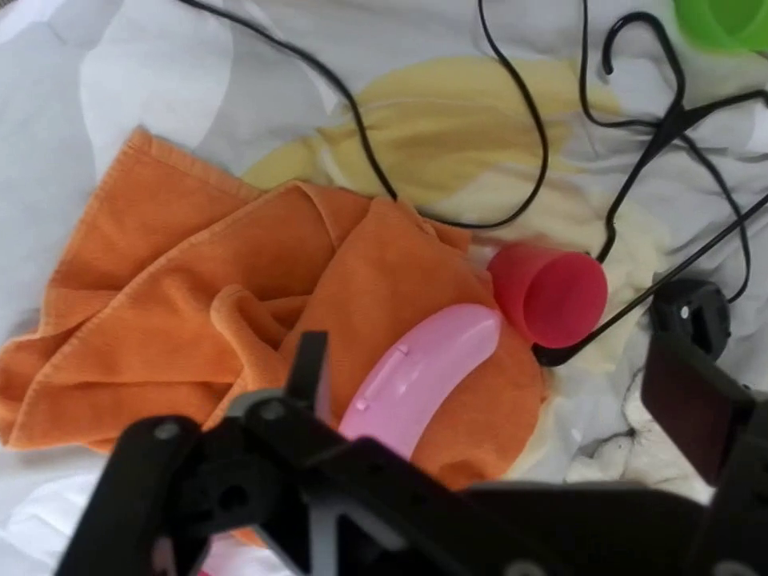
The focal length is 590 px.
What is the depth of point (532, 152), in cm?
48.6
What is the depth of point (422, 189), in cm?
47.6
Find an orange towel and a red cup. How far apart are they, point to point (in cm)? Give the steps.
Orange towel: at (212, 266), depth: about 43.0 cm
Red cup: at (550, 278), depth: about 44.6 cm
Offset in the image plane: about 25.2 cm
Depth offset = 44.6 - 43.0 = 1.6 cm
Straight-line distance = sqrt(offset in the image plane^2 + depth offset^2) = sqrt(25.2^2 + 1.6^2) = 25.3 cm
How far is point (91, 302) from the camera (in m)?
0.41
